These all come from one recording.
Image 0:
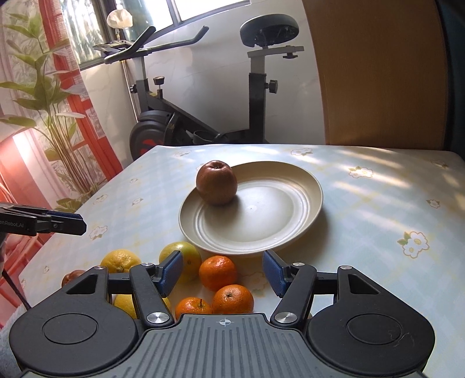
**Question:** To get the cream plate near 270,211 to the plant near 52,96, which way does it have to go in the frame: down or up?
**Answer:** up

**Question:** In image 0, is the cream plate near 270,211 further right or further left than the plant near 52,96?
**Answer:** right

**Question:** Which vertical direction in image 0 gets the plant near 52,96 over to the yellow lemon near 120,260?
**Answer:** down

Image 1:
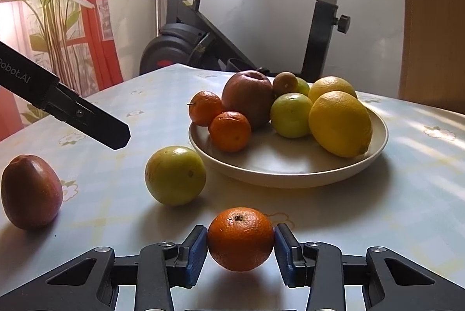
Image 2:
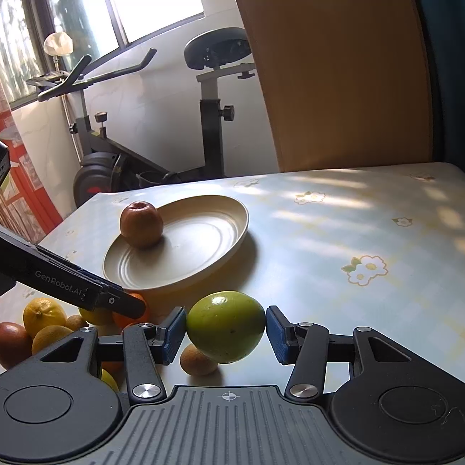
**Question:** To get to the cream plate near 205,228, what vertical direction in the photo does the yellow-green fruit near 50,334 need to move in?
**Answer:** up

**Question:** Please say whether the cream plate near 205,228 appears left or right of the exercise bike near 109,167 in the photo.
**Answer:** right

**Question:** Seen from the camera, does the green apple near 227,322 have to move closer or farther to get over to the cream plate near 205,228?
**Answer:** farther

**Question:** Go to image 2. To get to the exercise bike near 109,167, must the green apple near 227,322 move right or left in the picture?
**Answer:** left

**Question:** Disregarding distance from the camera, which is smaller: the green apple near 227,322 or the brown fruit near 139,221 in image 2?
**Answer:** the green apple

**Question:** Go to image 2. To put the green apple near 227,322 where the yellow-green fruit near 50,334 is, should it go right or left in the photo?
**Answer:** left

